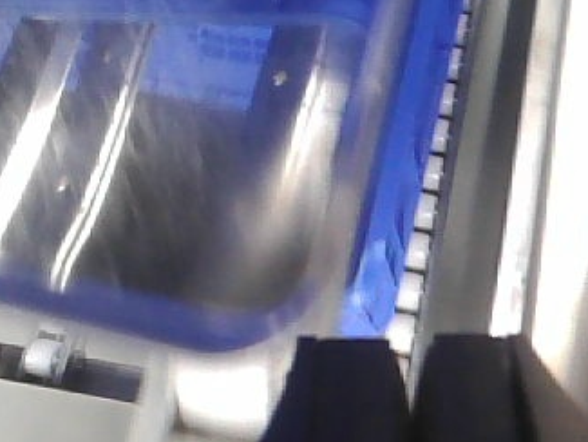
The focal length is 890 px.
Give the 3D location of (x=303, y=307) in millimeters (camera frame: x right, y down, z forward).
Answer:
(3, 23, 237)

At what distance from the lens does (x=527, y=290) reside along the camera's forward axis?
0.746 ft

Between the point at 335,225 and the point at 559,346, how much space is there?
0.221 feet

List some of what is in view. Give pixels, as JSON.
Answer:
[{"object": "silver tray", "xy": [94, 113]}]

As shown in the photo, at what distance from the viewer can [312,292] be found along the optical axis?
24.0 cm

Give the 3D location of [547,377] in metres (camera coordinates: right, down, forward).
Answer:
(0.030, 0.018, 0.103)

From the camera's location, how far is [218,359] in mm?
237

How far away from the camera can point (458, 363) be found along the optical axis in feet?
0.352

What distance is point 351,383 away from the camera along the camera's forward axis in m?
0.105

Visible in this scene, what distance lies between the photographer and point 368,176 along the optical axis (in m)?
0.245

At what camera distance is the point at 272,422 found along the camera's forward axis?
101 mm

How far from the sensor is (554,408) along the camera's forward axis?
9.6cm
